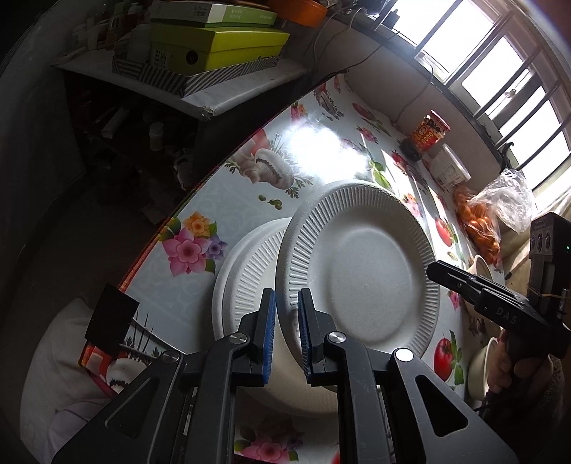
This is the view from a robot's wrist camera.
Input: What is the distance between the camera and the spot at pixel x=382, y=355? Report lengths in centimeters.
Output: Roughly 7.1 cm.
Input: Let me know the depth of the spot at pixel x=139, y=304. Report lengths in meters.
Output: Estimated at 0.132 m.
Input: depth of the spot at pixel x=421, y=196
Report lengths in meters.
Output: Depth: 0.374 m.
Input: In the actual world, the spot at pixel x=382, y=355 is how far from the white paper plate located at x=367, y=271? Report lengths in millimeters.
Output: Somewhere around 102 mm.
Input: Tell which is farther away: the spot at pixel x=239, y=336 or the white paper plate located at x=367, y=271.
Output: The white paper plate located at x=367, y=271, I'd say.
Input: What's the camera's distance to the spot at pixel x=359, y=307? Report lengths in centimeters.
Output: It's roughly 15.3 cm from the lens.
